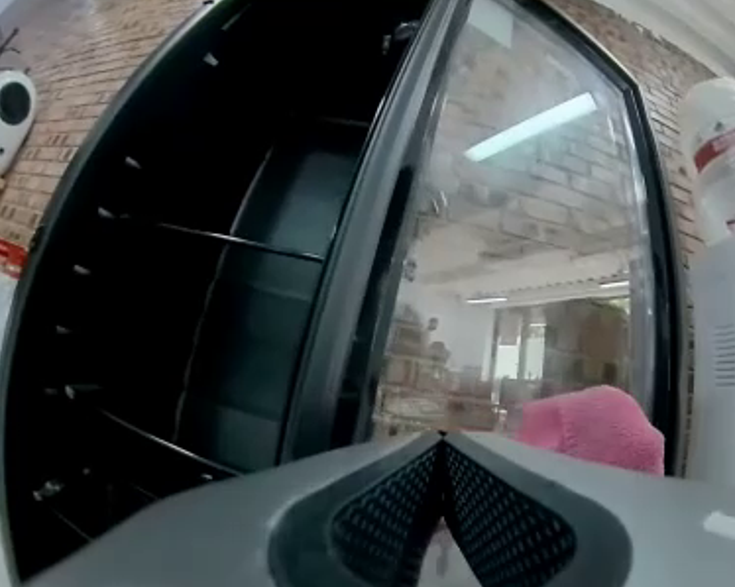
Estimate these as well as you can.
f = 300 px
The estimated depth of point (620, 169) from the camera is 10.8 inches.
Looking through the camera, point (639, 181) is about 10.7 inches away.
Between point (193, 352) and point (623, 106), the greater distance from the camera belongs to point (193, 352).
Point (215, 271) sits 20.5 inches from the camera.
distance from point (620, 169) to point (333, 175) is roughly 19.2 inches
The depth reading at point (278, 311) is 19.8 inches.
